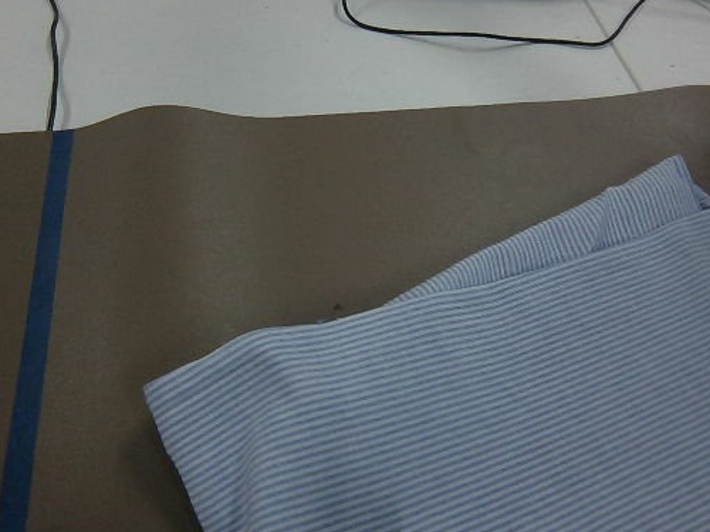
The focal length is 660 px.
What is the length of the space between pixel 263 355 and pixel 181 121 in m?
0.147

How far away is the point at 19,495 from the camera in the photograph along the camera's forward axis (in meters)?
0.221

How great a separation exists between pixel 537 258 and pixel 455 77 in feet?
0.935

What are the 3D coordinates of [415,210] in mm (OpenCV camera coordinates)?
(28, -26, 308)

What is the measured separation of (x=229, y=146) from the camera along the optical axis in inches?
12.63

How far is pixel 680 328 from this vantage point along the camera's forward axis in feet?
0.920

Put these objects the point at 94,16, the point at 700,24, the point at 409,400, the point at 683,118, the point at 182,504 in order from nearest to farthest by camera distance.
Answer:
the point at 182,504
the point at 409,400
the point at 683,118
the point at 94,16
the point at 700,24

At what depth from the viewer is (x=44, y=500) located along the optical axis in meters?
0.221

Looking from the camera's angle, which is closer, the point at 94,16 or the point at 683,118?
the point at 683,118

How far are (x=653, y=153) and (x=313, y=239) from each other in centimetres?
18.4

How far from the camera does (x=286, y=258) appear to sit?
286mm

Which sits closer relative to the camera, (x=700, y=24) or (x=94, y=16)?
(x=94, y=16)

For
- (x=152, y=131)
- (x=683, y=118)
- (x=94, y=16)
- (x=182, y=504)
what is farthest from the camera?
(x=94, y=16)

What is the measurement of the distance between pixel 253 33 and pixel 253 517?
43.1 cm

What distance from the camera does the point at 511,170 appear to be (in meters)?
0.328

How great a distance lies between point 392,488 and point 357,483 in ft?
0.041

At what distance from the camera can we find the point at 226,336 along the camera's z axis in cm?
26.2

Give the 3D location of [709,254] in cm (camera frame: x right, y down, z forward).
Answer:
(16.1, -0.5, 30.4)

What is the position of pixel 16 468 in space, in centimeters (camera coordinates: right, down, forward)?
(-11.7, 7.0, 22.6)

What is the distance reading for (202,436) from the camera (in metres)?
0.227

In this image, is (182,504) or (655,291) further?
(655,291)

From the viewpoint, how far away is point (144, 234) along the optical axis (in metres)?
0.287

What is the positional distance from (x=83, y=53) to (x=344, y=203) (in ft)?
1.083
